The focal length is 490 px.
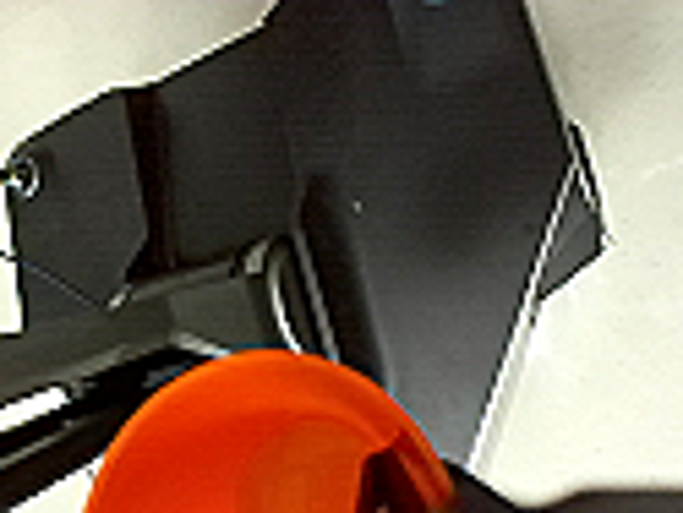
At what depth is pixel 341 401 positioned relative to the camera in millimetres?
141

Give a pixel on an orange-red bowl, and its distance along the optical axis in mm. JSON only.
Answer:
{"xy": [265, 439], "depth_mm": 160}

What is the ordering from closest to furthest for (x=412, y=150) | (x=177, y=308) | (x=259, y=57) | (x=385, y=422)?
(x=385, y=422) < (x=177, y=308) < (x=412, y=150) < (x=259, y=57)

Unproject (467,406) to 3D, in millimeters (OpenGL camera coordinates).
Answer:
(101, -122, -401)

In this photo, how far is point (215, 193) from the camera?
0.546 meters

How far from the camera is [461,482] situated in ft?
0.343

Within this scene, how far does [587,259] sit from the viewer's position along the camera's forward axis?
0.455m

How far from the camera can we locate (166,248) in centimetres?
55.6

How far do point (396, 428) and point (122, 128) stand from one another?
0.549 metres

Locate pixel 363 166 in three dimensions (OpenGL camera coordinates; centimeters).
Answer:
(1.9, 8.1, -44.3)

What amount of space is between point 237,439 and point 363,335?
0.274 metres

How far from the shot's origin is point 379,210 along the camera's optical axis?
1.428 feet

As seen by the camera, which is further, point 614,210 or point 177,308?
point 614,210

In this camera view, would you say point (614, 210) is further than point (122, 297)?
Yes

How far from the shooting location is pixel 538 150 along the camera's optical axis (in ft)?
1.288

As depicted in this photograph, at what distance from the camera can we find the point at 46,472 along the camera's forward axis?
252mm

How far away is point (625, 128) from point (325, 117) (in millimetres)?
413

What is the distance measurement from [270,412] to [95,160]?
532mm
